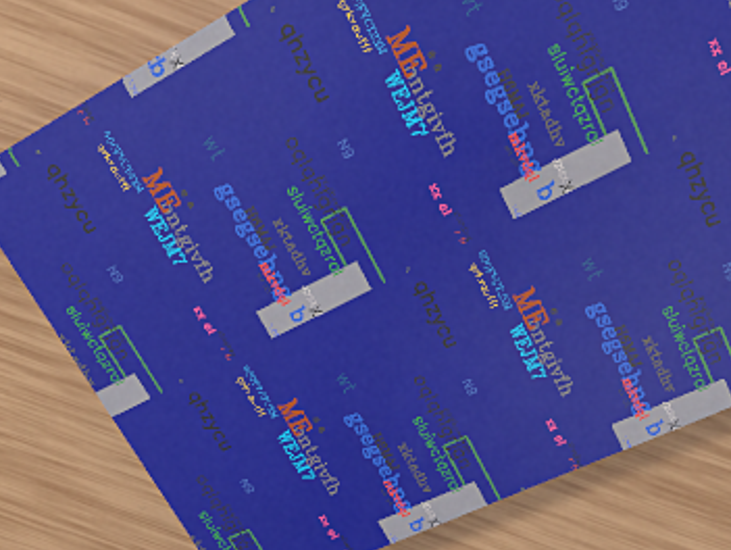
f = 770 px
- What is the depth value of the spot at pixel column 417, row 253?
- 0.193 metres
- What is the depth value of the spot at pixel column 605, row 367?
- 0.197 metres
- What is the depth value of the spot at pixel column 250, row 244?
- 0.196 metres
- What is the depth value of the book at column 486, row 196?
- 0.189 metres
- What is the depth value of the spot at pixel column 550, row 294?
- 0.193 metres
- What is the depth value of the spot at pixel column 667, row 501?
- 0.215 metres
